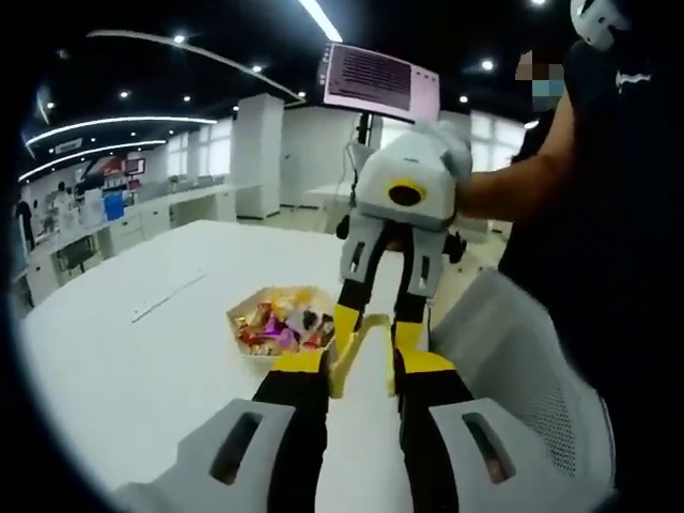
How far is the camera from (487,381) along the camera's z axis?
0.729 ft

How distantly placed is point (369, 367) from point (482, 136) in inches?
200.06

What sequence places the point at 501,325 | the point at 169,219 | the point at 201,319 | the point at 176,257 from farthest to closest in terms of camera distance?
the point at 169,219, the point at 176,257, the point at 201,319, the point at 501,325

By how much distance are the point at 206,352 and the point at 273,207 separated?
14.809ft

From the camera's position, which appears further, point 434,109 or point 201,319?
point 434,109

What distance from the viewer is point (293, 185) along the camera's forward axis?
15.520 feet

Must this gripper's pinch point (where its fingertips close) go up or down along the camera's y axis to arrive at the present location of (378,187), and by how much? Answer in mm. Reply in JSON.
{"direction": "up", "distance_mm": 97}

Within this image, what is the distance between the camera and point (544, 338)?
18.1 cm

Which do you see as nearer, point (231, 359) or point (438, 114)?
point (231, 359)

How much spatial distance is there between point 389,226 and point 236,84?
4789 millimetres

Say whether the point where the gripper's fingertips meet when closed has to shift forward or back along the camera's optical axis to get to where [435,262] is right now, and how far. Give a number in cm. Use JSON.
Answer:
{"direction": "forward", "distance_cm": 5.3}

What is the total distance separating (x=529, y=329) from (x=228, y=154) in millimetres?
5603

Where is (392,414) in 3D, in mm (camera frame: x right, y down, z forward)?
(43, 204, 232)

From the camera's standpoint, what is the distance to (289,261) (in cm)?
64.8

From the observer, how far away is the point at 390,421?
0.723ft

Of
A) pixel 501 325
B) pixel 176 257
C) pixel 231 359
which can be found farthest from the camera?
pixel 176 257

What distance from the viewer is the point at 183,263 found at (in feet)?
1.846

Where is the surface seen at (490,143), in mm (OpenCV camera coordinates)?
(2783, -2327, 3796)

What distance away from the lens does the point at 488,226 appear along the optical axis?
2.455m

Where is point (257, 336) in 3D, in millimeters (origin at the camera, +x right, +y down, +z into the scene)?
(-165, 134, 323)

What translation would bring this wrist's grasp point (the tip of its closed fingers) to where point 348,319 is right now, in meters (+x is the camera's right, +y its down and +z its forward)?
(-0.005, 0.000, 0.044)

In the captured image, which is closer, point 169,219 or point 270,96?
point 169,219

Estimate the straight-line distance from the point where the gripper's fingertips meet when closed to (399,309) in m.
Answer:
0.056

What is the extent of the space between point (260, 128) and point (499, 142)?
4.888 m

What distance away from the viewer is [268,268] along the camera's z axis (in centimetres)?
59.4

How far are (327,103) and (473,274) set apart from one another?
2340 mm

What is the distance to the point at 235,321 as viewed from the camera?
0.348 meters
